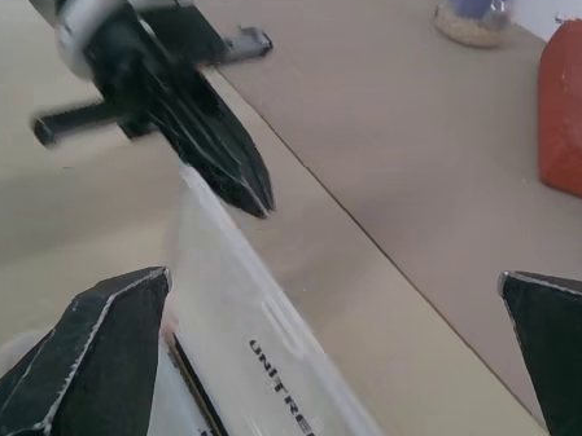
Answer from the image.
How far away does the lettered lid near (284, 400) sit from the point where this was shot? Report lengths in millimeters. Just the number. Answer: 208
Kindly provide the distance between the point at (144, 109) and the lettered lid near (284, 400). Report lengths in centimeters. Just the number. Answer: 14.0
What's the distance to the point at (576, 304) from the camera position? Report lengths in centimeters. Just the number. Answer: 7.8
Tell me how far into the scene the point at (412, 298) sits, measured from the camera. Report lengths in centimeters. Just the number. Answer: 32.0
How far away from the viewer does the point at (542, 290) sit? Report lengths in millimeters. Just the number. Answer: 87
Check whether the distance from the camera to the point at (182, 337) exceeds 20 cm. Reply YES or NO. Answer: YES
